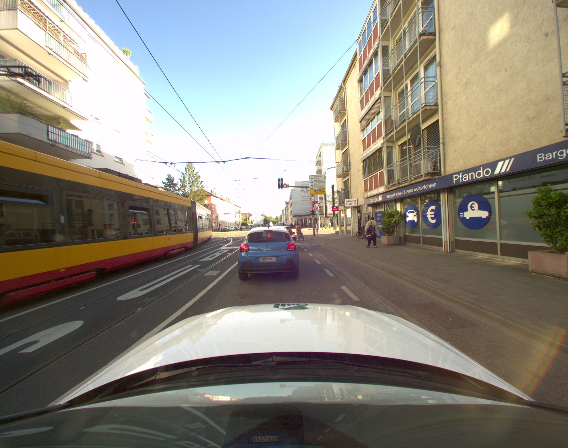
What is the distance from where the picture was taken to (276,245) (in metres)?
5.73

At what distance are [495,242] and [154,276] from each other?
1073cm

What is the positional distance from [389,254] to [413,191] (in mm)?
3302

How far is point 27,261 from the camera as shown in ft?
14.0

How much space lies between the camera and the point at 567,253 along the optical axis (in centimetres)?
428

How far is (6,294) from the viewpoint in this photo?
3.94 meters

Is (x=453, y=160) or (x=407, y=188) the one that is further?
(x=407, y=188)

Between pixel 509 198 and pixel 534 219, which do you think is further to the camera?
pixel 509 198

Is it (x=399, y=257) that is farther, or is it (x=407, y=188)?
(x=407, y=188)

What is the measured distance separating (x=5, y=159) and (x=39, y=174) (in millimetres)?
689

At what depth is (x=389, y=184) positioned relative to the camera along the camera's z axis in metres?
11.6

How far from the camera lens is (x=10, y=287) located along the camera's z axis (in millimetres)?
3983

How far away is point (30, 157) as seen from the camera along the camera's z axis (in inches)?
175

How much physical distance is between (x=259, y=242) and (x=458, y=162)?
302 inches

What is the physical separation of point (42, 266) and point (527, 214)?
1060 centimetres

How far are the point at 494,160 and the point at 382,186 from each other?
5811mm

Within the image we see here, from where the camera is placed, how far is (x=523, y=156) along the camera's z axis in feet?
17.1

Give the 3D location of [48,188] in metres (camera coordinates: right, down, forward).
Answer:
(-5.40, -0.77, 4.80)

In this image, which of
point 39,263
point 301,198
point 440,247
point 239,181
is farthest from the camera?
point 301,198

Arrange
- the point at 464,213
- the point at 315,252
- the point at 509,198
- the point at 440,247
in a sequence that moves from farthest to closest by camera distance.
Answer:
the point at 315,252
the point at 440,247
the point at 464,213
the point at 509,198

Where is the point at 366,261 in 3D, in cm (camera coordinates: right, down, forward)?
(289, 138, 777)

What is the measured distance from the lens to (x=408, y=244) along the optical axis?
10822 mm

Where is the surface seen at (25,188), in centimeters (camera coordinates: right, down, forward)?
(-539, -70, 437)
